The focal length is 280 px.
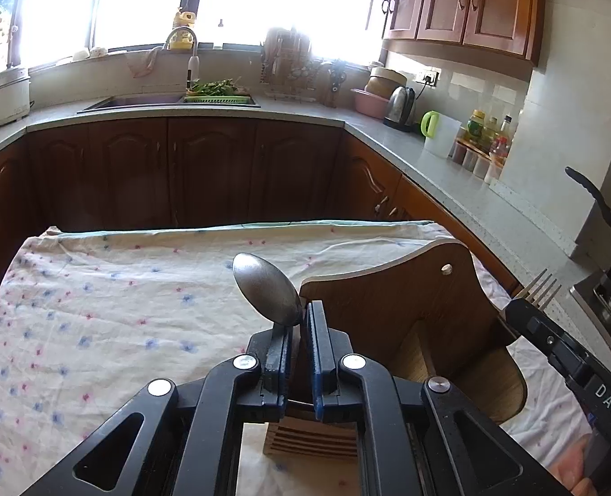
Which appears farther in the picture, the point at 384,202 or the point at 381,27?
the point at 381,27

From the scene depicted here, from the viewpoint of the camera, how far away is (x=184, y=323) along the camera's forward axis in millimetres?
260

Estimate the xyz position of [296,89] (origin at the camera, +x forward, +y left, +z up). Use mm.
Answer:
(1266, 39, 817)

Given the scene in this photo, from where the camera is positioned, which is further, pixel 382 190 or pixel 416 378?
pixel 382 190

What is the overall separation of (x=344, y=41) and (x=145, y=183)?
1474mm

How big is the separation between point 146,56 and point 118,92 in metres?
0.254

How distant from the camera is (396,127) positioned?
118.9cm

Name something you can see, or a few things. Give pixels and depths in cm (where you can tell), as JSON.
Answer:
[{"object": "fork", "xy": [541, 290]}, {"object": "spoon", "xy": [267, 290], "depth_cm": 10.0}]

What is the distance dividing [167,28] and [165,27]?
1.6 cm

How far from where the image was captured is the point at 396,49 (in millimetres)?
1340

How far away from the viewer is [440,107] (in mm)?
1170

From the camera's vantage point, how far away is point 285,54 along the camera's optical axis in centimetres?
111.8

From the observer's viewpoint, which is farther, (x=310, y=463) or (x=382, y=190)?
(x=382, y=190)

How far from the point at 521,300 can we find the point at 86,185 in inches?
52.95

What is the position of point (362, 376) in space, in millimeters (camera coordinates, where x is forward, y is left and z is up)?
(75, -17, -38)

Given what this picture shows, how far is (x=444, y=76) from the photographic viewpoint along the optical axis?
3.607 ft

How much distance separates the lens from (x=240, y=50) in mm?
1200

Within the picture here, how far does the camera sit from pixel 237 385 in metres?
0.072
